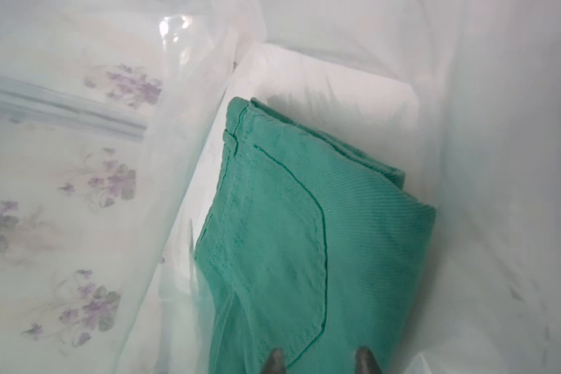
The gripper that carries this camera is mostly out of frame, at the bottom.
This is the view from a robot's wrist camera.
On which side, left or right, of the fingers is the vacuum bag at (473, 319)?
Right
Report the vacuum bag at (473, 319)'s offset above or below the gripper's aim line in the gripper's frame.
2.2 cm down
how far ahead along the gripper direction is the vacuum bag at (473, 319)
3.6 cm
